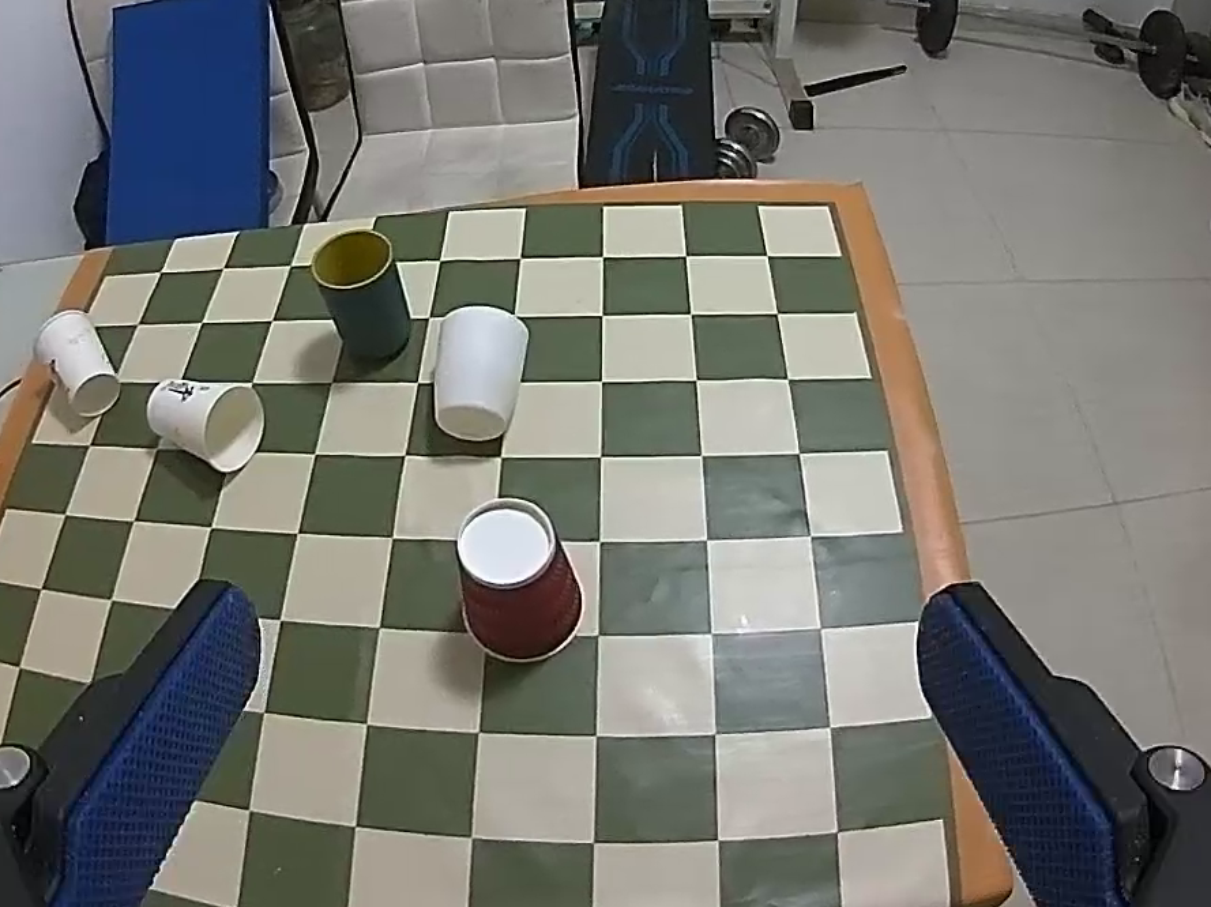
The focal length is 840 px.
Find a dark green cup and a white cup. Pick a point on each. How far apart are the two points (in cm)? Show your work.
Dark green cup: at (361, 290), depth ~ 71.1 cm
White cup: at (480, 372), depth ~ 71.1 cm
Offset in the image plane ~ 12.6 cm
Depth offset = 71.1 - 71.1 = 0.0 cm
Distance = sqrt(offset in the image plane**2 + depth offset**2) = sqrt(12.6**2 + 0.0**2) = 12.6 cm
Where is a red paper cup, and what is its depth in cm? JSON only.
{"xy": [518, 580], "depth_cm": 53.7}
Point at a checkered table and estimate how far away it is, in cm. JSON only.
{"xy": [538, 737], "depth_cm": 56.4}
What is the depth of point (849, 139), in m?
2.097
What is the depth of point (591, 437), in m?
0.720
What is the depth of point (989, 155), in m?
2.043
